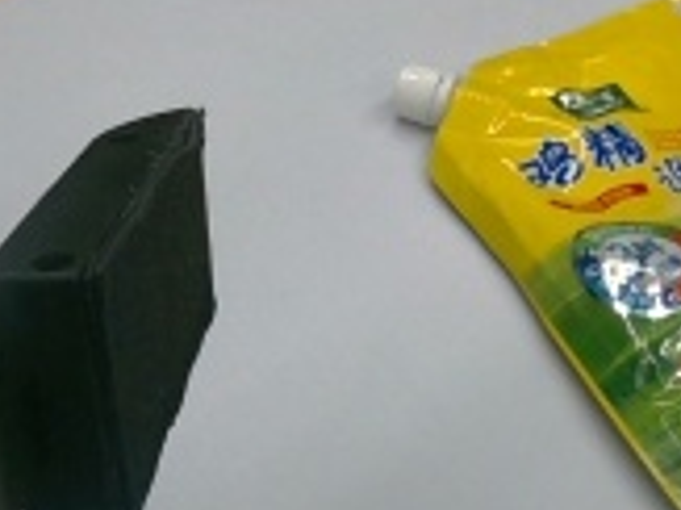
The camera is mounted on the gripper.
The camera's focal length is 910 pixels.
From the camera, how far is the spot at 202,2? Round it. Write numbers in words. -> forty centimetres
distance camera the pouch near 603,236
Round it. Write numbers in words. -> twenty-seven centimetres
Give the 3D distance separating the spot at 202,2 and the pouch near 603,236. Round it. Write numbers in words. -> twenty-two centimetres
I'd like the distance from the camera to the spot at 570,277. Round it. Write numbers in words. -> twenty-six centimetres
What's the 3D distance the spot at 628,190 to the spot at 658,190? Round it. Write numbers in words. -> one centimetre
